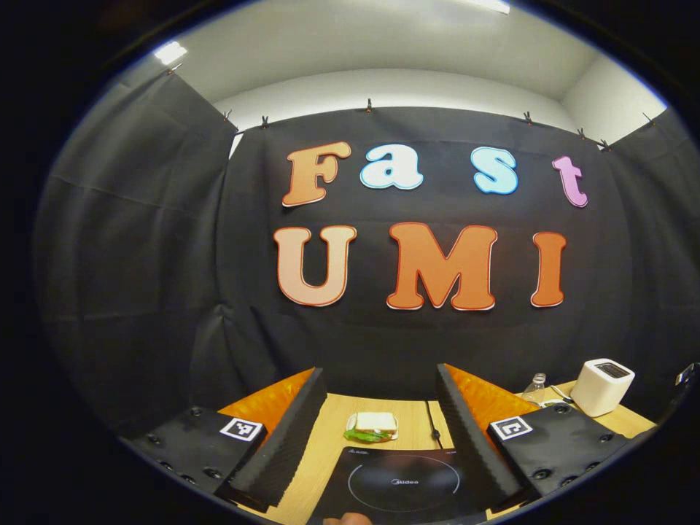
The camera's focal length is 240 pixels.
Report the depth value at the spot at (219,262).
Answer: 0.870 metres
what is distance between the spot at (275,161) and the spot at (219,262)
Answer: 0.551 metres
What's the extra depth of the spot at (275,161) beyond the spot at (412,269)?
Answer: 0.185 metres
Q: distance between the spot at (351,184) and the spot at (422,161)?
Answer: 0.281 metres
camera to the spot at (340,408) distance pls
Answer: 0.605 metres
